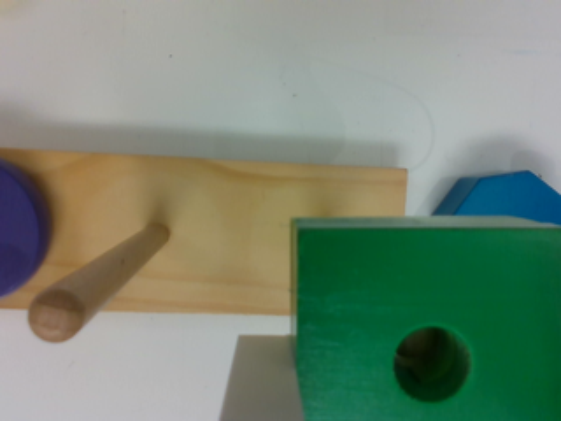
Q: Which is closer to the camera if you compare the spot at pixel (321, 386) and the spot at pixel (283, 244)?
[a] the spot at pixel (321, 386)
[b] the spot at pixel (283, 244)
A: a
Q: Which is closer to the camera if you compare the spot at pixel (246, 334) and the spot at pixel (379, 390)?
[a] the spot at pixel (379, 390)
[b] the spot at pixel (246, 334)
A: a
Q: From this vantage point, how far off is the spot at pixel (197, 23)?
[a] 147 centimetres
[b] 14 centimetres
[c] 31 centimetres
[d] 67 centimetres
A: c
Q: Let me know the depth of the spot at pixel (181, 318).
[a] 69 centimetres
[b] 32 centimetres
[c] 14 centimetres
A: b
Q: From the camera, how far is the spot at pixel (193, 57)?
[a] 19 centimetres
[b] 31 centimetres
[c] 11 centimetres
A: b
